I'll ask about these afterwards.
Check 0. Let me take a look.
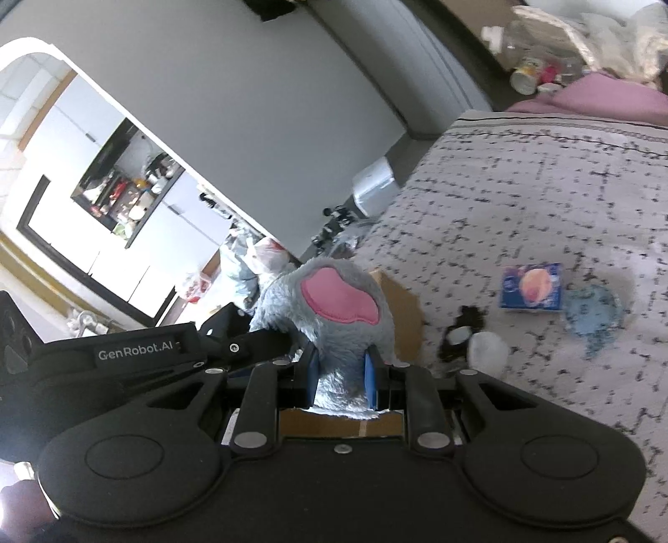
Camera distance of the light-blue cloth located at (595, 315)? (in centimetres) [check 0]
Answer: 22.0
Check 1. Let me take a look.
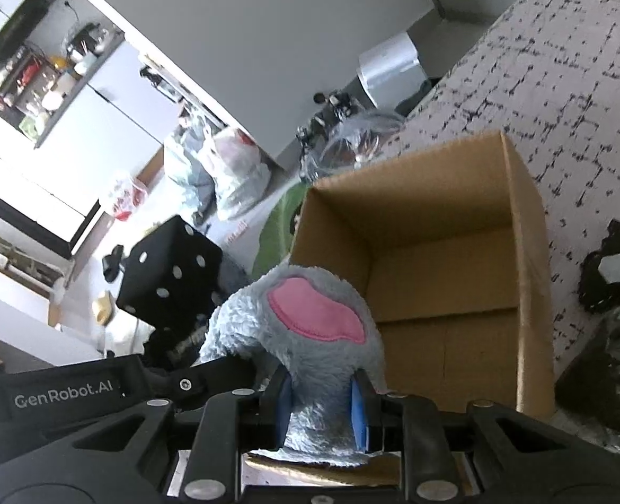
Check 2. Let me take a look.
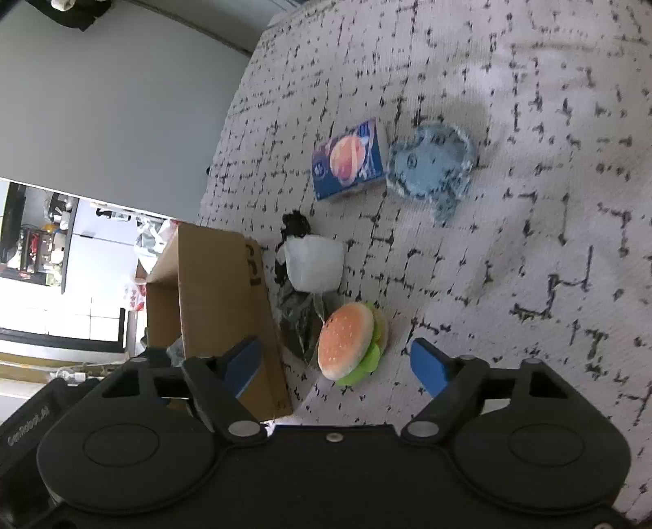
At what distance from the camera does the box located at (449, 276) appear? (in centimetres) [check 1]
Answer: 28.4
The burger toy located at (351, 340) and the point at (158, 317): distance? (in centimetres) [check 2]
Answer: 29.2
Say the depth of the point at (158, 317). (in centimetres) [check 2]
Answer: 34.9
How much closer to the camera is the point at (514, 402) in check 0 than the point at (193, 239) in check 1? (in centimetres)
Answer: 117.3
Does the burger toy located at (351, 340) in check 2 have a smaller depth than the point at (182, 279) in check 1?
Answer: Yes.
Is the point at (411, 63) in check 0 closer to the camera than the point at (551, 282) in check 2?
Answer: No.
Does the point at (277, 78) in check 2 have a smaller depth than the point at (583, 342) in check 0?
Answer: No.
